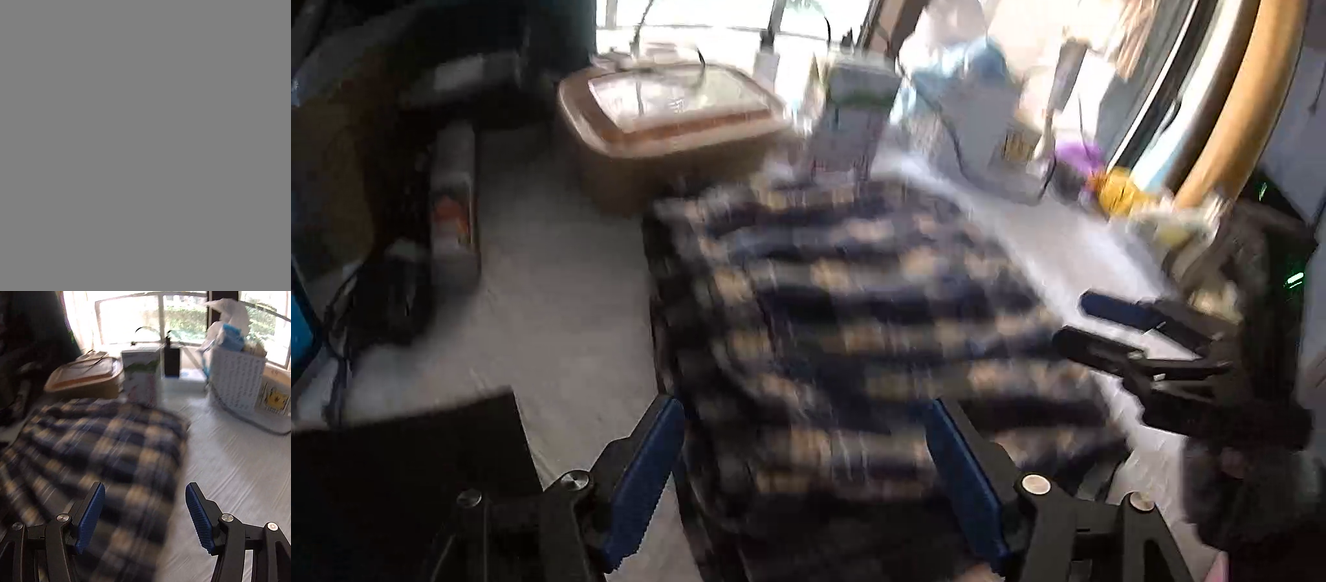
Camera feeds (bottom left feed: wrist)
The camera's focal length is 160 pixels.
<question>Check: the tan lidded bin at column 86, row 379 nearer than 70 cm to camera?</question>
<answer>Yes</answer>
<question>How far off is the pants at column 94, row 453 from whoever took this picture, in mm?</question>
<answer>I'd say 163 mm.</answer>
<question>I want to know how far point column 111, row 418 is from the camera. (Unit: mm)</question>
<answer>213 mm from the camera.</answer>
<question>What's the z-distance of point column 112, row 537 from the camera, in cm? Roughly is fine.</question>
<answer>Roughly 12 cm from the viewpoint.</answer>
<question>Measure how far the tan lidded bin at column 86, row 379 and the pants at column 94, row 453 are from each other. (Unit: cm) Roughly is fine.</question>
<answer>About 19 cm, straight-line.</answer>
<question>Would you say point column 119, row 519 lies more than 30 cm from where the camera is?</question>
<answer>No</answer>
